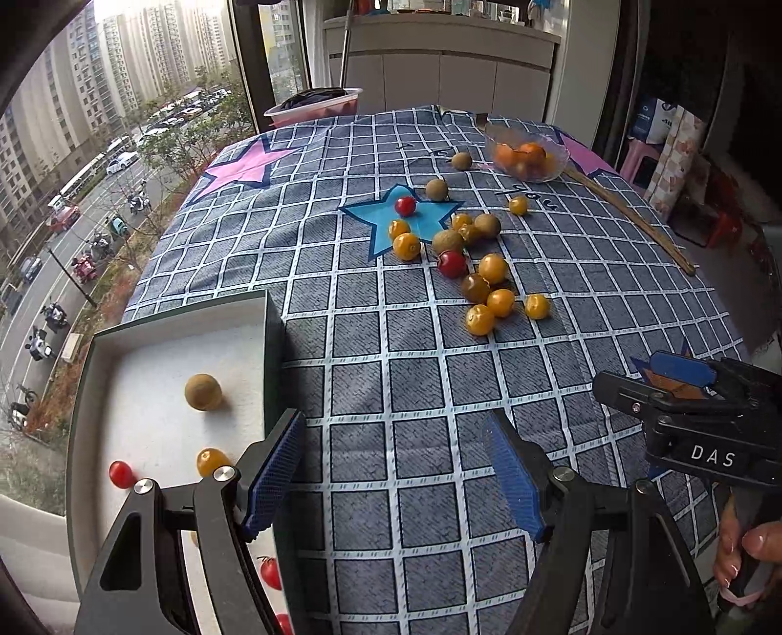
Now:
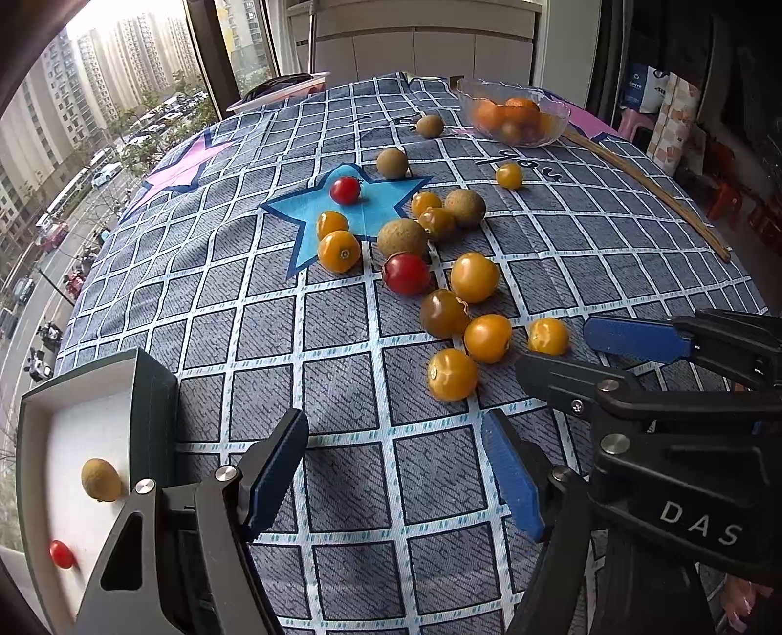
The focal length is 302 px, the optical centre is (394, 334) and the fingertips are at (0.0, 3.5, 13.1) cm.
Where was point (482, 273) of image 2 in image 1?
[498, 267]
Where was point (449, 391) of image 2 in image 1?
[477, 330]
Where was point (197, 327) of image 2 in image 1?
[298, 286]
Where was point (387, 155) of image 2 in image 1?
[434, 183]
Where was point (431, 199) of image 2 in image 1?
[465, 219]
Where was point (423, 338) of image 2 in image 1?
[461, 302]
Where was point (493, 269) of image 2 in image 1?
[505, 266]
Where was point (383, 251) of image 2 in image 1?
[436, 249]
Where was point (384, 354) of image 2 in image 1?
[438, 308]
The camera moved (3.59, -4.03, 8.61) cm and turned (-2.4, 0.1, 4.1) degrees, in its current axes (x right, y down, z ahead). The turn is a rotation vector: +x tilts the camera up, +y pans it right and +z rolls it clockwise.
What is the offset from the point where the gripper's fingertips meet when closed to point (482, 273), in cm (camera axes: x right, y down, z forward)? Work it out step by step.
Match in image 1: (498, 267)
Lens distortion: too large to triangulate
Depth by eye: about 13.7 cm
Right of the camera: about 4.2 cm
Down from the camera: about -2.9 cm
Offset = (right, down, depth) - fingertips = (4.2, -2.9, 13.7) - (0.0, 3.5, 13.1) = (4.2, -6.4, 0.6) cm
Between the fingers? no
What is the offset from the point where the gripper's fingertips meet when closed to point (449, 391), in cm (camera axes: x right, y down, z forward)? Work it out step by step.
Match in image 1: (477, 330)
Lens distortion: small
With the camera's turn undone = (477, 330) rotated by (2.4, -0.1, -4.1) degrees = (476, 311)
Disparity in y = 311 - 391 = -80 px
Pixels from centre = 311 - 334 = -23 px
Depth = (focal length * move down - pixels from centre * move ahead) / disparity = (302 * (-4.03) - (-23) * 8.61) / (-80) = (-1217.06 - (-198.03)) / (-80) = -1019.03 / (-80) = 12.7 cm
Right of the camera = (x - centre x) * depth / focal length = (449 - 394) * 12.7 / 302 = 2.3 cm
Down from the camera = (y - centre y) * depth / focal length = (391 - 334) * 12.7 / 302 = 2.4 cm
Offset = (right, down, depth) - fingertips = (2.3, 2.4, 12.7) - (0.0, 3.5, 13.1) = (2.3, -1.1, -0.4) cm
Between the fingers? maybe
